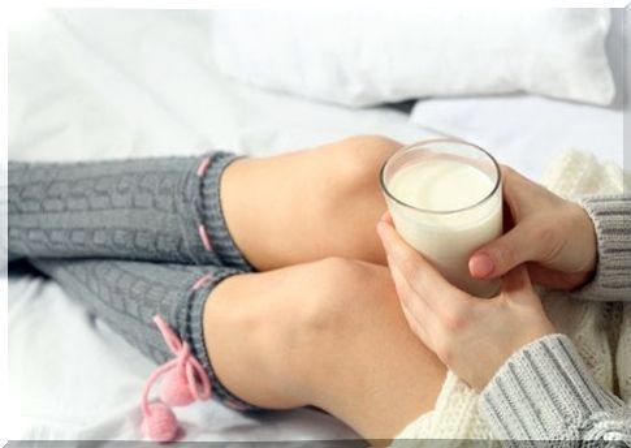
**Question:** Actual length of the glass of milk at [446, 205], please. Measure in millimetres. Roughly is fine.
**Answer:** 125 mm

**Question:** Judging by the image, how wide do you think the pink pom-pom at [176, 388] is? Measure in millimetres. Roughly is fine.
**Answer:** 31 mm

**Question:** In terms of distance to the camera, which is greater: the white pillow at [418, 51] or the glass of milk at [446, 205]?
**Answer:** the white pillow

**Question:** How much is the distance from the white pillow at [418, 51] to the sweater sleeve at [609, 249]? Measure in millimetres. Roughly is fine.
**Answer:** 381 mm

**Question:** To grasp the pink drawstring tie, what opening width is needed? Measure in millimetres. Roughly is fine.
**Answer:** 57 mm

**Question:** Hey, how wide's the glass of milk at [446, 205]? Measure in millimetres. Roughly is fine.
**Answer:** 87 mm

